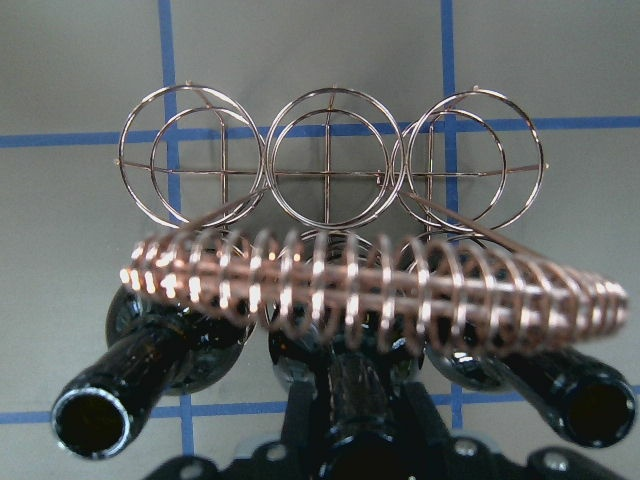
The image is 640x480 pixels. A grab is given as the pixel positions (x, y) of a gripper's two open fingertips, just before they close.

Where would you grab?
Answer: [[105, 146], [141, 151]]

